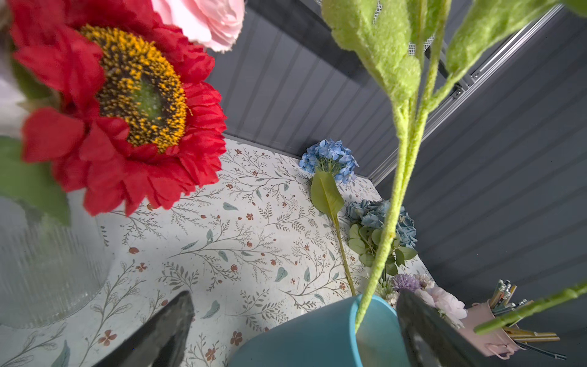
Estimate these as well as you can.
Prompt: by how far is the pink bloom seen at (208, 19) above or below the gripper axis in the wrist cam image
Reply in plain English.
Response: A correction of 112 millimeters up.

Prompt: by how far is the blue vase seen at (316, 339) above or below the gripper axis in the wrist cam image
Reply in plain English.
Response: A correction of 79 millimeters down.

Prompt: Does the pink bloom seen at (208, 19) appear on the left or right relative to the tool tip? Reply in plain English.
Response: I'm going with left.

Prompt: Still short of the blue vase seen at (316, 339) after the jaws advance 15 millimeters straight ahead? Write 1 for yes and 0 for no.
Response: 1

Prompt: Would the hand remain short of the pink bloom seen at (208, 19) following a 100 millimeters forward move along its axis? Write 1 for yes and 0 for no.
Response: 0

